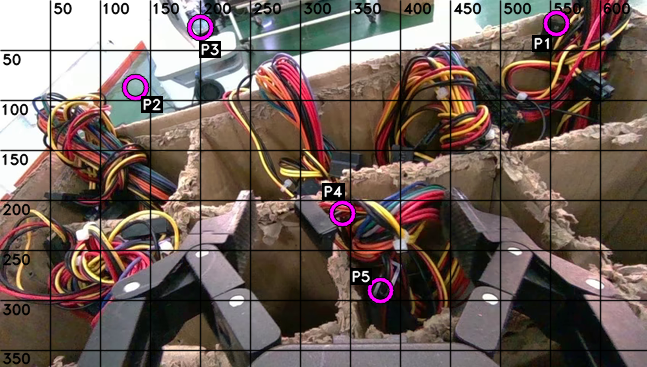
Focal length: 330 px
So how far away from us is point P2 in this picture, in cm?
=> Roughly 289.5cm.
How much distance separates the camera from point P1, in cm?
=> Roughly 19.8cm.
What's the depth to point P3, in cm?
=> Roughly 345.3cm.
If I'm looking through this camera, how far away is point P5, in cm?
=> Roughly 15.5cm.
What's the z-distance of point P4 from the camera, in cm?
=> Roughly 16.4cm.
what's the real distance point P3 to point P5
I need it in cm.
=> Roughly 395.4cm.
